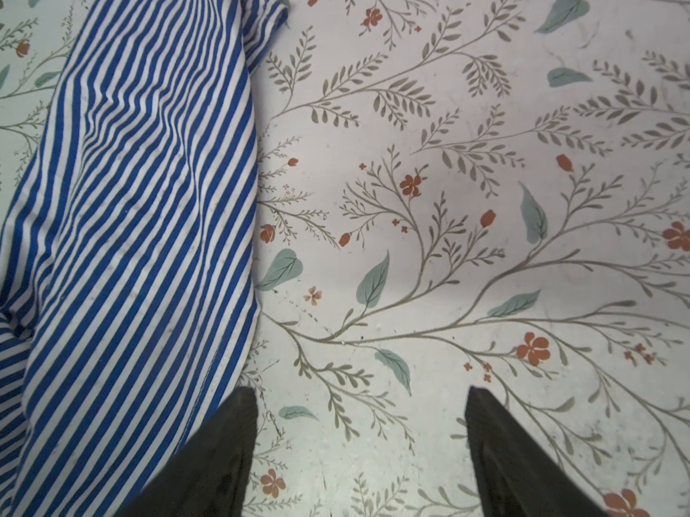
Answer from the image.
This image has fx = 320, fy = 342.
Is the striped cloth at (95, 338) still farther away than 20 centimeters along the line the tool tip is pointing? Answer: Nope.
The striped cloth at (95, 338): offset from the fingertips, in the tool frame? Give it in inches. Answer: 6.7 inches to the left, 2.6 inches down, 3.7 inches forward.
